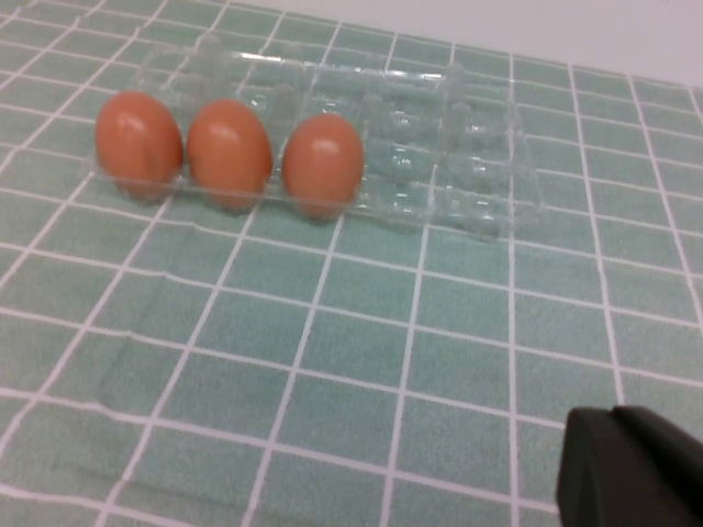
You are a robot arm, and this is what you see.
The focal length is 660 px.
If you stretched a string from the spot at pixel (40,335) straight to the spot at pixel (159,42), how long would it be?
Around 28.7 centimeters
Which would the camera see as farther away: the spot at pixel (479,281) or the tray located at (461,165)?
The tray located at (461,165)
Out of the spot at pixel (420,481) and the spot at pixel (554,141), which is closer in?
The spot at pixel (420,481)
what depth is the spot at pixel (540,165) at
Around 42.9 centimeters
Tell me: the spot at pixel (40,335) or the spot at pixel (159,42), which is nearer the camera?
The spot at pixel (40,335)
